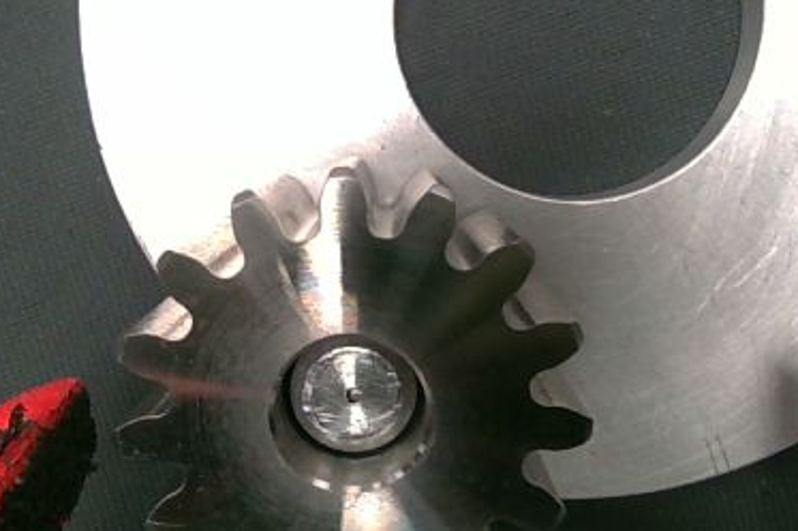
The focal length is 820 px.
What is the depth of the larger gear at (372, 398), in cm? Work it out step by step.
Real size ≈ 4.1 cm
Endpoints: (149, 404), (530, 394)
Size in the image = √((530 − 149)² + (404 − 394)²) = 381 px
Distance from the camera = focal length × real size / size in the image = 820 × 4.1 / 381 = 8.8 cm
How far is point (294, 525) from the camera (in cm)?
8.8
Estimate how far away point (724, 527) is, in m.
0.128
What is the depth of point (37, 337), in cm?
12.3
